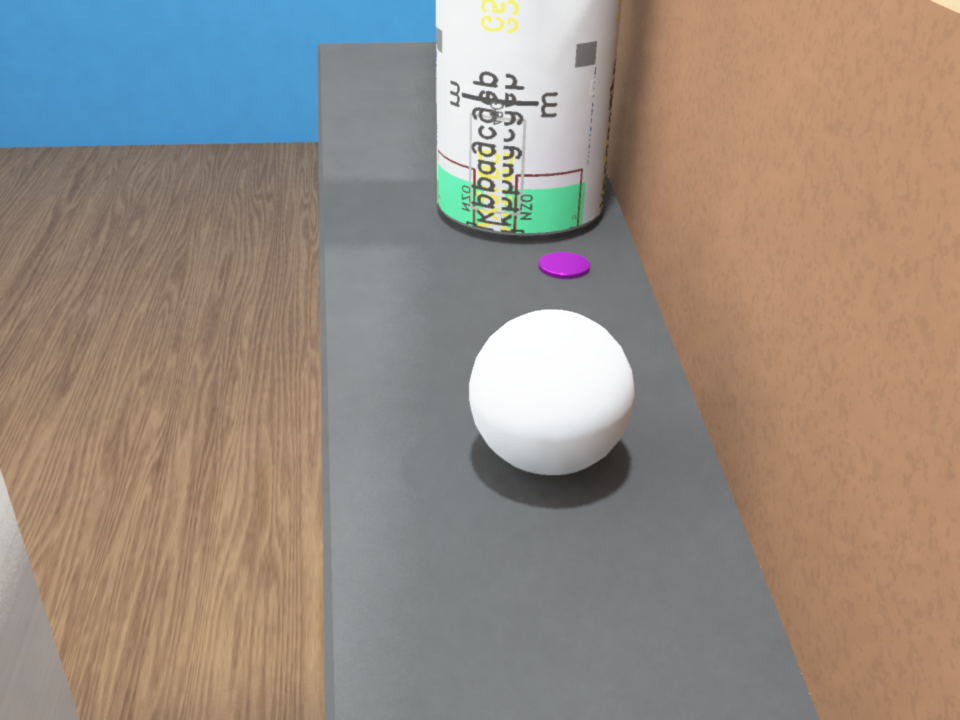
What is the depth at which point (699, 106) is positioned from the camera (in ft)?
0.844

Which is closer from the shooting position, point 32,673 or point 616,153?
point 616,153

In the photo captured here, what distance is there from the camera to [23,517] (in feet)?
5.143

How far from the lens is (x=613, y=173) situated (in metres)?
0.398

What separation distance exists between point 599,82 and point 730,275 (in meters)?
0.127

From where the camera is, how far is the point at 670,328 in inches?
11.45

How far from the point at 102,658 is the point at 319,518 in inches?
15.76

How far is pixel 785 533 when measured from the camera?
0.189 m

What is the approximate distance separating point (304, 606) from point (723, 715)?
1.312 metres

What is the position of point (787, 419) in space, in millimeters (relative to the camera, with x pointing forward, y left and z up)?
(188, -62, -12)

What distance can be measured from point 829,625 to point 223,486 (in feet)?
5.173

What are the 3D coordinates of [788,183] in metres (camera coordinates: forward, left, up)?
(0.188, -0.062, 0.036)

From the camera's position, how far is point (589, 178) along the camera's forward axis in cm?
34.5

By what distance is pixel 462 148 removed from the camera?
0.337 meters

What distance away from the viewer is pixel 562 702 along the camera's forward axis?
17.3 centimetres

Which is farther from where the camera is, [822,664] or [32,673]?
[32,673]

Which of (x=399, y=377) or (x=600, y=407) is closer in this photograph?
(x=600, y=407)
